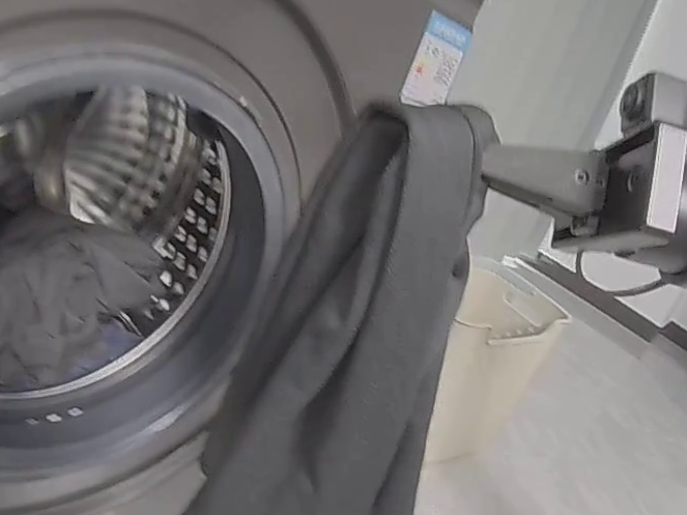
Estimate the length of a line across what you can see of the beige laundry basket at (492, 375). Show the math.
Actual size ≈ 37.7 cm
Opposite edges: (467, 453), (522, 283)
Size in pixels = √((522 - 467)² + (453 - 283)²) = 179 px
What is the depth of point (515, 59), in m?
1.530
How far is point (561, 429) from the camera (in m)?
1.358
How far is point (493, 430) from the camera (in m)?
1.121
